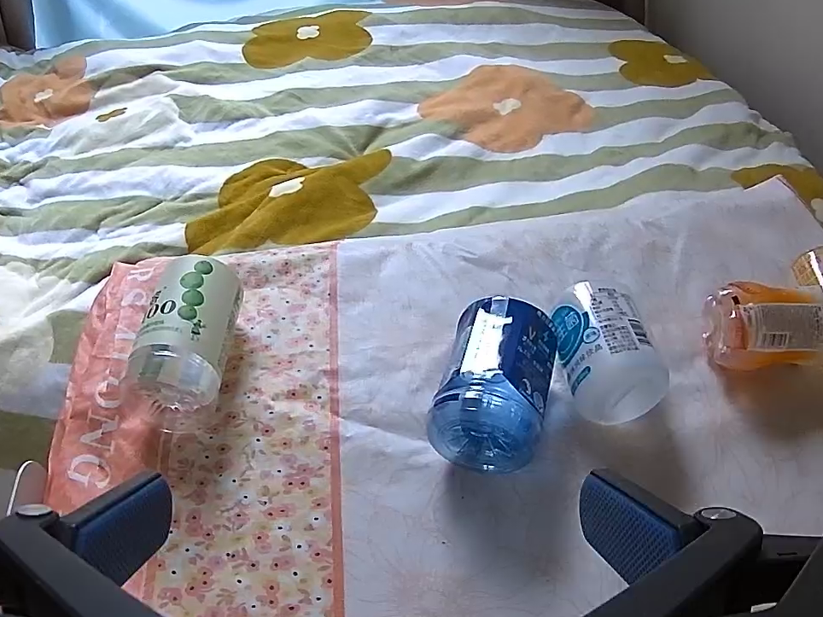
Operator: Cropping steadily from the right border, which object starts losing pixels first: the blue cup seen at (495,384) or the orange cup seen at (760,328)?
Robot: The orange cup
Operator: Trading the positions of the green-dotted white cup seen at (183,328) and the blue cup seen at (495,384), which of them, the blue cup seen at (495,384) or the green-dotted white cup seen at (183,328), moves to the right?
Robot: The green-dotted white cup
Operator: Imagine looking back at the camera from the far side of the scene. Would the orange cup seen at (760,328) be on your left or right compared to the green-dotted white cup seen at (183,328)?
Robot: Left
